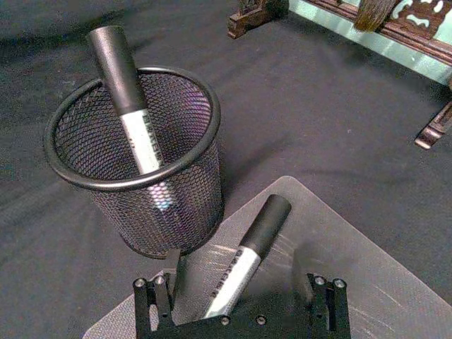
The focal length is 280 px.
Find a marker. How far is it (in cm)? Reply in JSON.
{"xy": [249, 251], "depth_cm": 17.8}
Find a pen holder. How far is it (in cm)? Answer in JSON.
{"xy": [176, 211], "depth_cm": 14.9}
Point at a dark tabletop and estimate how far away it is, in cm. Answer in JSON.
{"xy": [318, 106], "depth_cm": 27.9}
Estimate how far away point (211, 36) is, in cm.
35.9
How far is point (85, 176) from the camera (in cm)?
11.9
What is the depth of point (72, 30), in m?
0.375
